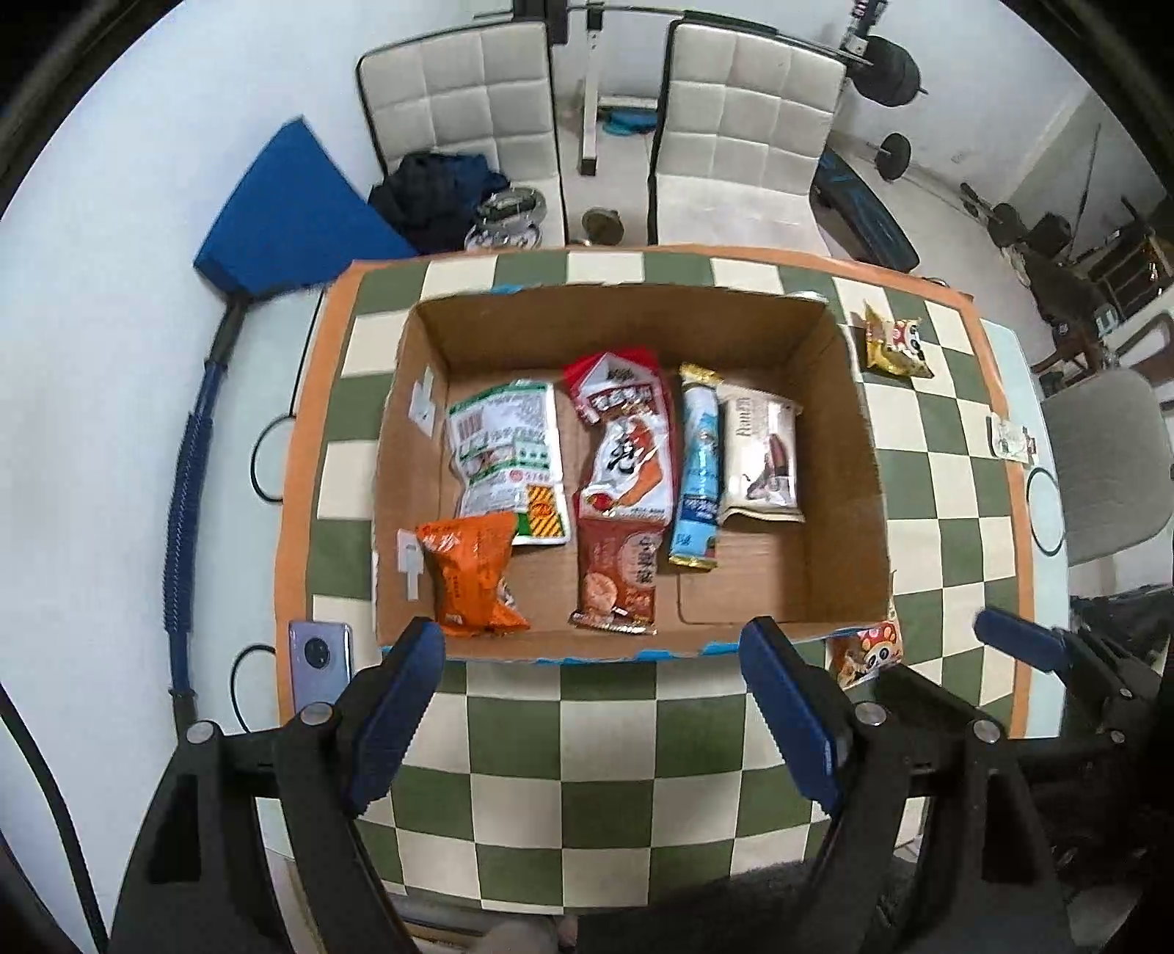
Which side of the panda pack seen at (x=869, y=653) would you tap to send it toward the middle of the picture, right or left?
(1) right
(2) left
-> 1
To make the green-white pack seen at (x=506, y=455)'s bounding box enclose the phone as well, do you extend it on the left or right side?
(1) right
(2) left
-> 2
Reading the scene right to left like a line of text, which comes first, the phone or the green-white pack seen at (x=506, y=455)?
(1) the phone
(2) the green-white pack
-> 2
